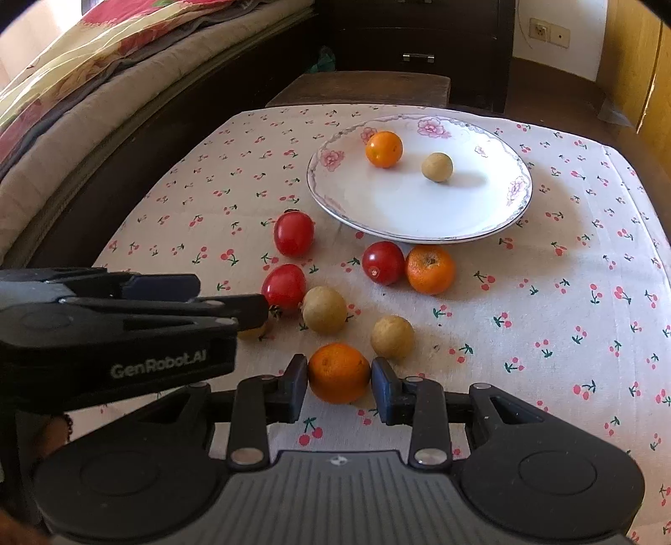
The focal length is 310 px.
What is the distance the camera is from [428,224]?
22.7 cm

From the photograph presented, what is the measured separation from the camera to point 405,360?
7.09 inches

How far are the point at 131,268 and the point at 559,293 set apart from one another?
1.204 feet

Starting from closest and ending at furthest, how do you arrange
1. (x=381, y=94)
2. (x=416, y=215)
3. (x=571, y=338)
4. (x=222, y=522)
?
(x=222, y=522), (x=571, y=338), (x=416, y=215), (x=381, y=94)

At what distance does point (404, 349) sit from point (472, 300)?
63 mm

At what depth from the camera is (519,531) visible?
33mm

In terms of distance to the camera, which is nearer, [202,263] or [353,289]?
[353,289]

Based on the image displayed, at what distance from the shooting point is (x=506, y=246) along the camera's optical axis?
0.693 ft

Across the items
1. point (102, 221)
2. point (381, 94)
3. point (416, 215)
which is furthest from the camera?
point (381, 94)

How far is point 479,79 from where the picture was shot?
69.9 cm

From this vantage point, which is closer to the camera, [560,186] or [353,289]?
[353,289]

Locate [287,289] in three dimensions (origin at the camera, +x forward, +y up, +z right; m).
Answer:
(0.194, 0.001, -0.032)

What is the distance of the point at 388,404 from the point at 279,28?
0.82m

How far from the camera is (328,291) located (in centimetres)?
18.8

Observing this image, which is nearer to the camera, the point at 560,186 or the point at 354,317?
the point at 354,317

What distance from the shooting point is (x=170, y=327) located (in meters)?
0.09

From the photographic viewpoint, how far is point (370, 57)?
74.8 centimetres

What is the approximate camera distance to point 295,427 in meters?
0.17

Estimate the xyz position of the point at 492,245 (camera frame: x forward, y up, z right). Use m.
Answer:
(0.214, 0.035, 0.116)

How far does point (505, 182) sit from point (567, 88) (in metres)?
1.22

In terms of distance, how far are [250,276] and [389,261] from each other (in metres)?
0.10

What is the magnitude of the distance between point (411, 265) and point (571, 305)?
123mm

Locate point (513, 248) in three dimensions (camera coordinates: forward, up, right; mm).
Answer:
(209, 32, 133)
